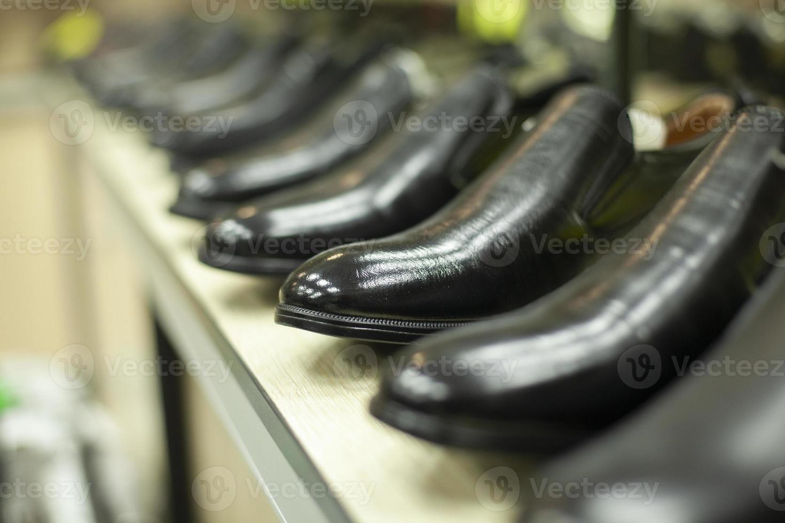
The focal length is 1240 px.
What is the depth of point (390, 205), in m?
0.900
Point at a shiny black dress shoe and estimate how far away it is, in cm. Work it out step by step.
Position in the image: (473, 237)
Edge pixels: (300, 327), (630, 136)
Span in the image = sqrt((630 - 300)^2 + (327 - 136)^2) = 381 px
Actual span ≈ 23.0 cm
Distance from the camera = focal length * actual span / span in the image = 1240 * 23.0 / 381 = 74.9 cm
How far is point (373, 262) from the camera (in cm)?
73.0
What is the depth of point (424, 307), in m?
0.722
